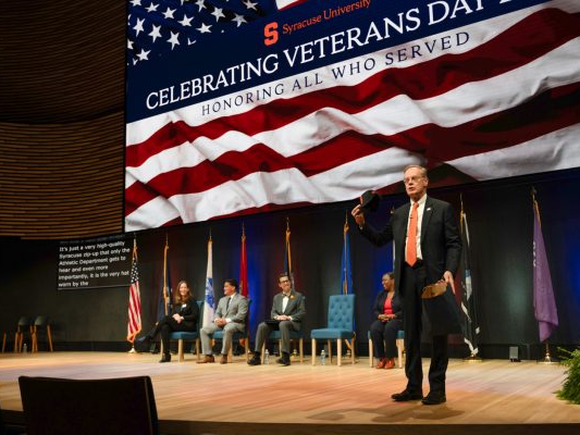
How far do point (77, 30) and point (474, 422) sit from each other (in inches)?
365

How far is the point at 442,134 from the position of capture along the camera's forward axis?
6.44 m

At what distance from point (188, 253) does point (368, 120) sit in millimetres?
3927

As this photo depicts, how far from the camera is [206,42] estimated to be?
337 inches

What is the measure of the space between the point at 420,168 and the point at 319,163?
389 centimetres

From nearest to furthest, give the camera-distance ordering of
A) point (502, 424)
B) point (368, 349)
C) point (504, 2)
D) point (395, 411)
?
point (502, 424)
point (395, 411)
point (504, 2)
point (368, 349)

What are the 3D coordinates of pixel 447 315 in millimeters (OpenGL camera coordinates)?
(809, -505, -3204)

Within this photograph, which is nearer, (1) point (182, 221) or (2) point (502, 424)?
(2) point (502, 424)

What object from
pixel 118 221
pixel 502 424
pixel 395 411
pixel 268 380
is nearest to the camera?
pixel 502 424

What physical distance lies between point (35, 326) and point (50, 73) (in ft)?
13.6

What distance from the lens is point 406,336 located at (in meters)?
3.35

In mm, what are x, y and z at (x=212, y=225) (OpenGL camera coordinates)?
(-1138, -120, -9285)

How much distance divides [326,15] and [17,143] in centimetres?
557

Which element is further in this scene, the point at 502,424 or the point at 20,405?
the point at 20,405

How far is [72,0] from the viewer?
10023 mm

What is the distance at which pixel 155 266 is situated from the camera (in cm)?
990

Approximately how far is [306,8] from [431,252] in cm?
512

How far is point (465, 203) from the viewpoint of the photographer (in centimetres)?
734

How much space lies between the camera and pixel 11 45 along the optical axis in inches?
399

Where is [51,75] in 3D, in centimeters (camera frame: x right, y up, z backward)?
(-382, 228, -1016)

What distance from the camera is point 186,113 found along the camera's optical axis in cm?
853

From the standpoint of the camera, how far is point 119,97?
31.9ft

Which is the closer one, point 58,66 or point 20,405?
point 20,405
